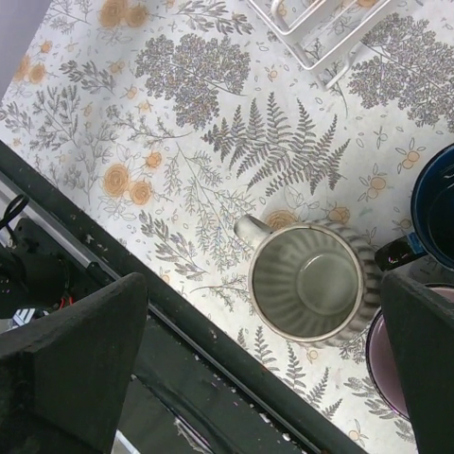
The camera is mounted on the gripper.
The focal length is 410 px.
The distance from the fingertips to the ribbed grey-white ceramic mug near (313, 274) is 22 cm.
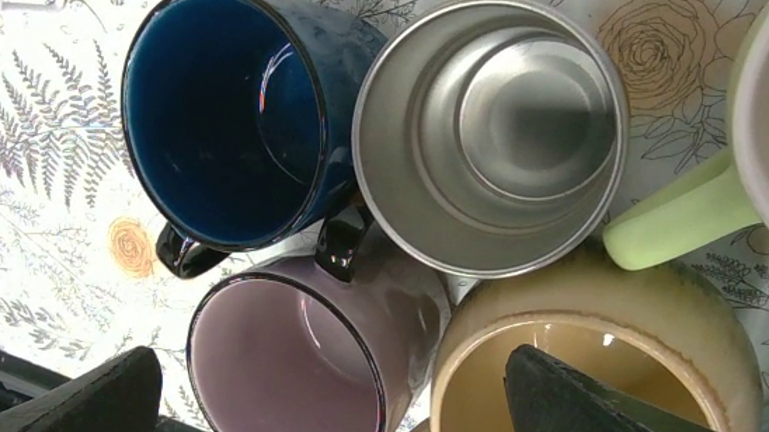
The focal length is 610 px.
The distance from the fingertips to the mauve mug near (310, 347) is 15 cm.
